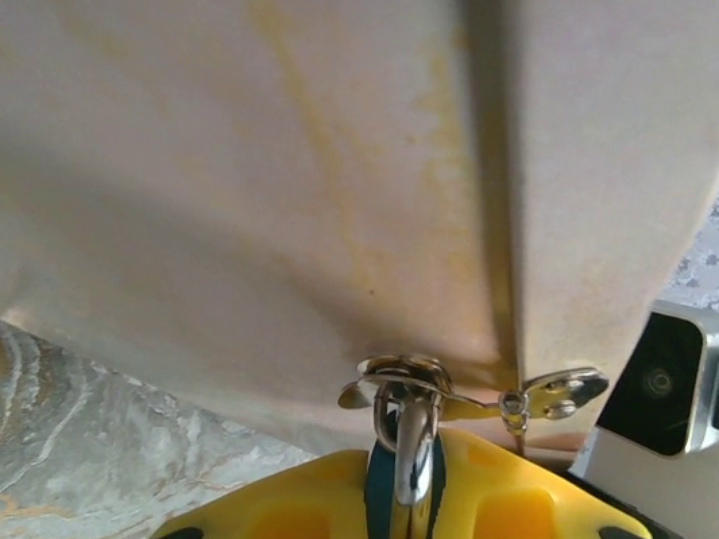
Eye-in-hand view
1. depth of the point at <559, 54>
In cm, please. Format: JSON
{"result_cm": 4.1}
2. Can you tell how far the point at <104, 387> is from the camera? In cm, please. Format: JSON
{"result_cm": 14.6}
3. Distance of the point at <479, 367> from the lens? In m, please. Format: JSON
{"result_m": 0.076}
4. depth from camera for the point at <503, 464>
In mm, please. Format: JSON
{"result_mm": 80}
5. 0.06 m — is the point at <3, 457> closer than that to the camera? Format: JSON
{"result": false}
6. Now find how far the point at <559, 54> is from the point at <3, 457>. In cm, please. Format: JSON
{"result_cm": 14.1}
